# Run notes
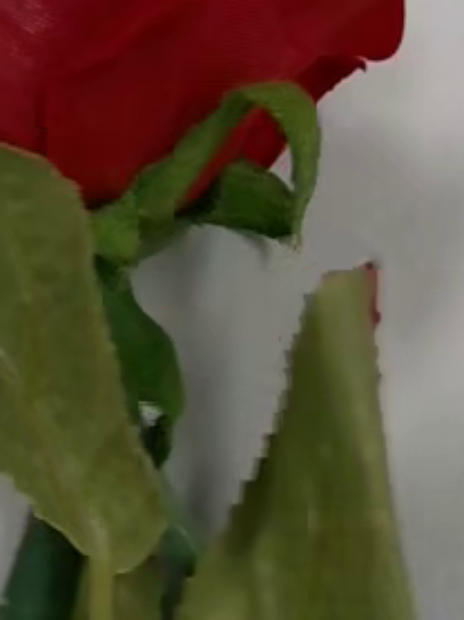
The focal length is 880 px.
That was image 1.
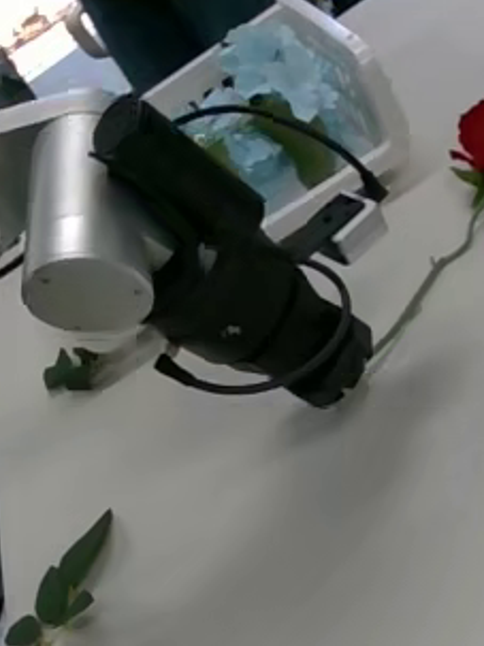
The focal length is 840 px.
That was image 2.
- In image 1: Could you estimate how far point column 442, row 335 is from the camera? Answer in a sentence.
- I'd say 12.1 centimetres.
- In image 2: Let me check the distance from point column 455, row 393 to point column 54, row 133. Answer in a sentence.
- It comes to 30.9 centimetres.
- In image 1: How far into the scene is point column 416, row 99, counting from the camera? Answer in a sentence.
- It's roughly 13.0 centimetres from the lens.
